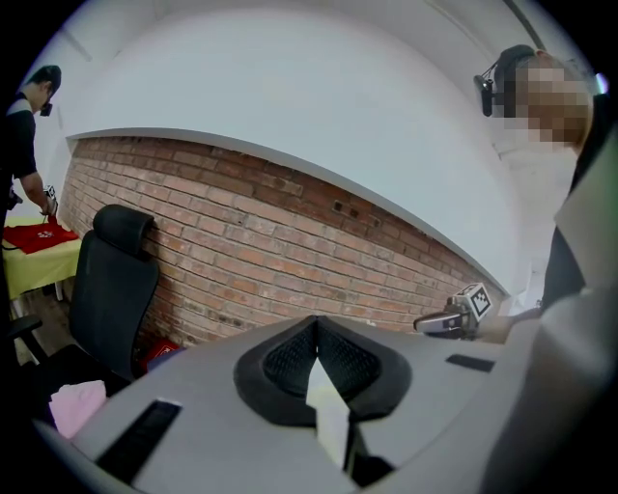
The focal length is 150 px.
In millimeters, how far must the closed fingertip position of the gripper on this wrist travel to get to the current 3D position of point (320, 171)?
453

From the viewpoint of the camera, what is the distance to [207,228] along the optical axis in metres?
0.484

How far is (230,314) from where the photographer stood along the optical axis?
1.700 ft

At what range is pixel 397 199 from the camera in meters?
0.473

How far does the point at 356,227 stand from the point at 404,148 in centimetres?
39.3

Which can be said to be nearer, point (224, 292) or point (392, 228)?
point (224, 292)

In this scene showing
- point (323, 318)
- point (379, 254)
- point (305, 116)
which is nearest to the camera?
point (323, 318)

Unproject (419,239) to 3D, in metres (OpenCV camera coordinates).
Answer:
(0.568, -0.034, 0.682)

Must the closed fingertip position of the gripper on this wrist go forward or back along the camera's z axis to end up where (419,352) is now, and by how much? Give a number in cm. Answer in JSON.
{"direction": "back", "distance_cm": 6.4}

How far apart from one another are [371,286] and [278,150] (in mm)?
651

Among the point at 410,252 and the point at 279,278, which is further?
the point at 410,252

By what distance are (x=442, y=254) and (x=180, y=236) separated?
1.371 meters

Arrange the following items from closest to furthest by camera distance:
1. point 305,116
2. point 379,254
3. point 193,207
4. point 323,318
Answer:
point 323,318, point 305,116, point 193,207, point 379,254

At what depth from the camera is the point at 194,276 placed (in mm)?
481

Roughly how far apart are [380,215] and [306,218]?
343 mm

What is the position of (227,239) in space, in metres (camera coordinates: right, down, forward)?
(-0.328, -0.024, 0.503)

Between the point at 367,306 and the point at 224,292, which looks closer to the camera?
the point at 224,292

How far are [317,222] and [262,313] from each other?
0.432m

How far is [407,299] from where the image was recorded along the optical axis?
69.2cm

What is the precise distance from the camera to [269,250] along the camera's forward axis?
0.538 m

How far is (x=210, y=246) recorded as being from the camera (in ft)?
1.609

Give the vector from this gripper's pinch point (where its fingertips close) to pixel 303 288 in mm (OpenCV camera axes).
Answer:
(-49, 121, 463)

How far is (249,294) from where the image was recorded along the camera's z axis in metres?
0.531

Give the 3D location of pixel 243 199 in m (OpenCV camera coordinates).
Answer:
(-0.266, -0.179, 0.506)

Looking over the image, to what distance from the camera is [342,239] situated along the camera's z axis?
0.593 metres

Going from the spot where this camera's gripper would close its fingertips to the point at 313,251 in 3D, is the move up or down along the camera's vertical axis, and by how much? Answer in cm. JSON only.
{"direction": "up", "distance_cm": 3.3}

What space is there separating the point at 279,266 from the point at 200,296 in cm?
36.0
